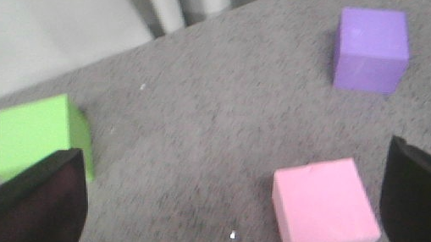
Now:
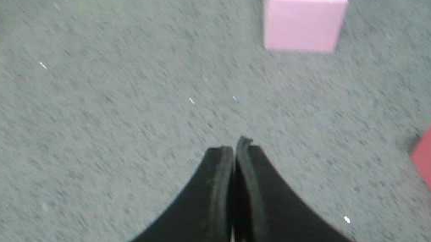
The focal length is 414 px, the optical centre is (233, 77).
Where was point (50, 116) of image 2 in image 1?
out of view
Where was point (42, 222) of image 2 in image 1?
out of view
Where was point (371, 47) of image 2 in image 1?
hidden
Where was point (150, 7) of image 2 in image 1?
[146, 229]
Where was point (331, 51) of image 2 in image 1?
out of view
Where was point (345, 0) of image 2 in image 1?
[377, 235]
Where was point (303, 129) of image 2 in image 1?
out of view
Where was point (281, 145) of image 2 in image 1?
out of view
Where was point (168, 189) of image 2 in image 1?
out of view
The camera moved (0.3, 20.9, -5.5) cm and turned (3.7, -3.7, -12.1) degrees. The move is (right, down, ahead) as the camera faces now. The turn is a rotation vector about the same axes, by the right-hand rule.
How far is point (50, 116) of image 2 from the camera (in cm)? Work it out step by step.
In image 1: out of view, so can't triangulate
Depth ≈ 32.8 cm
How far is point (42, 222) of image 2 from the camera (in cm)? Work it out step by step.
In image 1: out of view, so can't triangulate
Depth ≈ 27.5 cm
